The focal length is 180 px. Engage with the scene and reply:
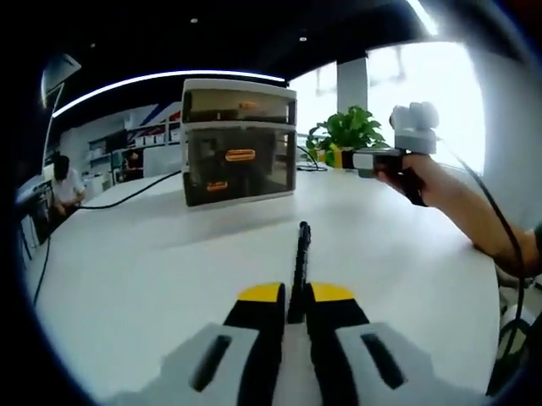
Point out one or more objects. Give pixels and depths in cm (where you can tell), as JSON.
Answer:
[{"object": "white desk", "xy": [152, 271], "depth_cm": 12.3}, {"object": "black pen", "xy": [300, 254], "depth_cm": 15.6}, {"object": "potted plant", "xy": [347, 131], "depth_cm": 78.5}, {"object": "person", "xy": [66, 182]}]

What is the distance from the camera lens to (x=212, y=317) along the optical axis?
9.3 centimetres

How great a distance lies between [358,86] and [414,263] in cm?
294.8

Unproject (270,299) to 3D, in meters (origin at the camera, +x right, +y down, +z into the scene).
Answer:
(-0.010, 0.050, 0.089)

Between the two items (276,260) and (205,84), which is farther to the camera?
(205,84)

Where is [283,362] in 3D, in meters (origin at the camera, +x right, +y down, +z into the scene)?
(-0.003, 0.080, 0.068)

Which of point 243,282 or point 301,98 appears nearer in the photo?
point 243,282

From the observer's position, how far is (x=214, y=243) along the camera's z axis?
7.26 inches

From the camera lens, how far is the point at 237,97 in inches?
10.16

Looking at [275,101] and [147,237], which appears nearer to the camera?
[147,237]

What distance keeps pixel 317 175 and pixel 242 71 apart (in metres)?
3.605

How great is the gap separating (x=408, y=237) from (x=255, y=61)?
4.044m

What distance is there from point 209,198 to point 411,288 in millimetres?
309

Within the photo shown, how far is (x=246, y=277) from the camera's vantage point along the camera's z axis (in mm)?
136

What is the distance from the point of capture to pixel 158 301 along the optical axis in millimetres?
93

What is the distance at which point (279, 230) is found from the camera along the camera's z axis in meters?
0.222

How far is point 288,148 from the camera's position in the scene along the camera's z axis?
1.150 ft

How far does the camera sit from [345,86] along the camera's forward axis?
7.636ft
